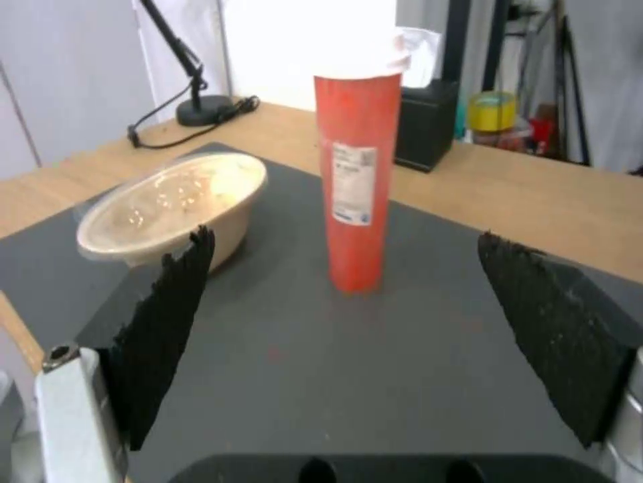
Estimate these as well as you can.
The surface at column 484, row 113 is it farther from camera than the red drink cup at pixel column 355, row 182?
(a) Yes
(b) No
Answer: (a) Yes
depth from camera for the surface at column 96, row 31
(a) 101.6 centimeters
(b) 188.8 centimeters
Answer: (a) 101.6 centimeters
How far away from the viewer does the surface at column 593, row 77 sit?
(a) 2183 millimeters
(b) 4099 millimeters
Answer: (a) 2183 millimeters
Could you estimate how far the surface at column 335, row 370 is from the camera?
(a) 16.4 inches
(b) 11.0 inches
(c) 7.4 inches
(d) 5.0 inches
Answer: (b) 11.0 inches
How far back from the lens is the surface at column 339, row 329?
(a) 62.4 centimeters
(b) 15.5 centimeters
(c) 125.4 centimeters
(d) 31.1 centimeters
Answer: (d) 31.1 centimeters
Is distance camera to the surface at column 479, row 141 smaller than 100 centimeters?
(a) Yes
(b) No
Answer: (a) Yes
